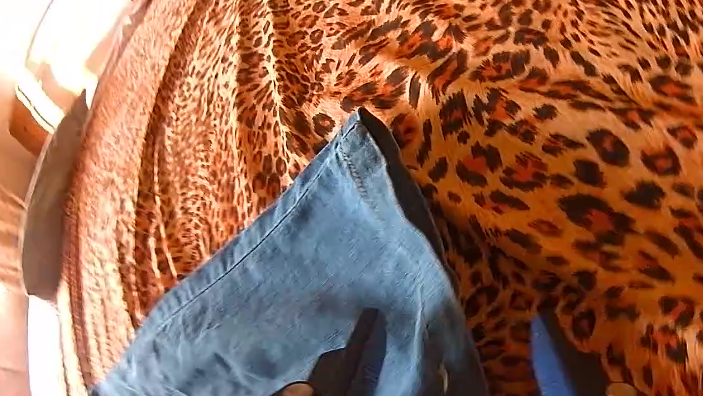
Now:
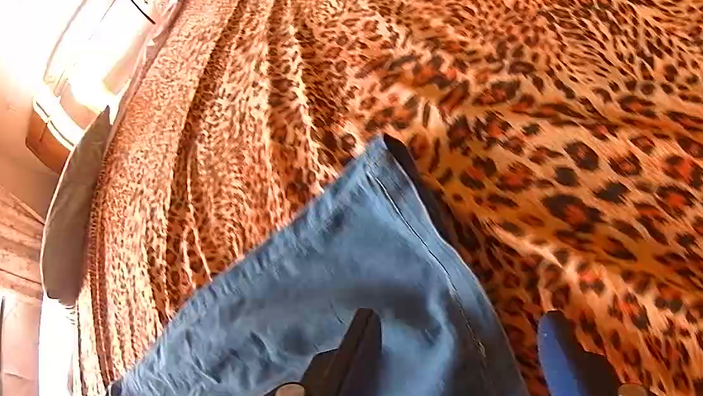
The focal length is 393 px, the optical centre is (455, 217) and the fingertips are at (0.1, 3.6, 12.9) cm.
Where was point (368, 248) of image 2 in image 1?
[336, 244]
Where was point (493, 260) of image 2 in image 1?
[498, 274]
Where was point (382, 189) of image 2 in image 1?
[350, 168]
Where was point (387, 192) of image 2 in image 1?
[355, 171]
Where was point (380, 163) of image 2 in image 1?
[351, 137]
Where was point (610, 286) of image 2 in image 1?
[644, 313]
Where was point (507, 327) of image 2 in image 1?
[513, 356]
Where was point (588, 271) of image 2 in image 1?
[618, 295]
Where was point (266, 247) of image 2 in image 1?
[231, 247]
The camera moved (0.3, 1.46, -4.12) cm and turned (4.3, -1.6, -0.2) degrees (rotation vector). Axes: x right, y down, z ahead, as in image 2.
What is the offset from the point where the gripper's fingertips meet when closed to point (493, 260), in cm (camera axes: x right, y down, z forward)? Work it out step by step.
Match in image 1: (498, 274)
Lens distortion: small
With the camera's turn undone = (498, 274) rotated by (-4.3, 1.6, 0.2) degrees = (510, 305)
Shift in y = 305 - 260 = 45 px
Pixels from centre = 305 - 217 = 88 px
Depth = (focal length * move down - pixels from centre * move ahead) / shift = (393 * 1.46 - 88 * (-4.12)) / 45 = (573.78 - (-362.56)) / 45 = 936.34 / 45 = 20.8 cm
Right of the camera = (x - centre x) * depth / focal length = (493 - 455) * 20.8 / 393 = 2.0 cm
Down from the camera = (y - centre y) * depth / focal length = (260 - 217) * 20.8 / 393 = 2.3 cm
Offset = (right, down, depth) - fingertips = (2.0, 2.3, 20.8) - (0.1, 3.6, 12.9) = (1.9, -1.3, 7.9) cm
Is that point where the fingertips would close? no
